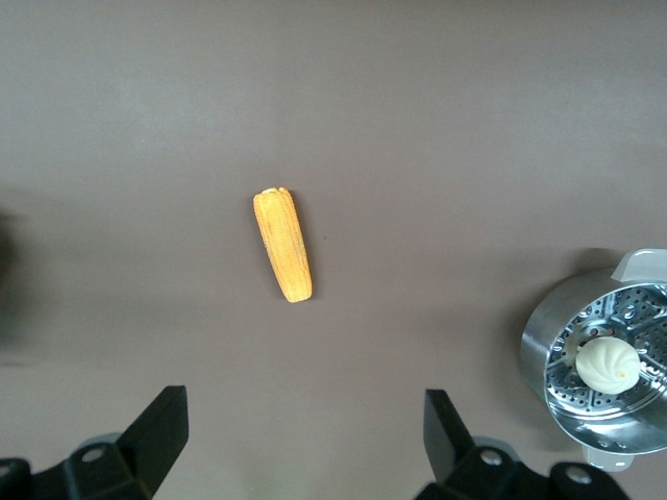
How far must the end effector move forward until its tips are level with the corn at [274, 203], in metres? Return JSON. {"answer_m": 0.362}
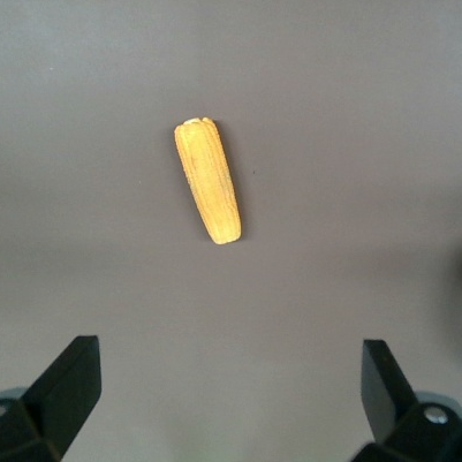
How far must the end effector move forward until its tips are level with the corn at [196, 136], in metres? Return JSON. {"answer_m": 0.363}
